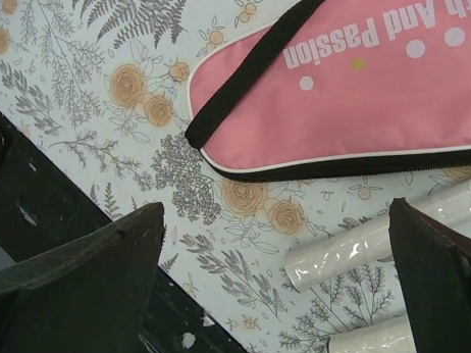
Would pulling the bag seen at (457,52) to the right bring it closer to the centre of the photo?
no
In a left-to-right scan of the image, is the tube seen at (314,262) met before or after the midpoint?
after
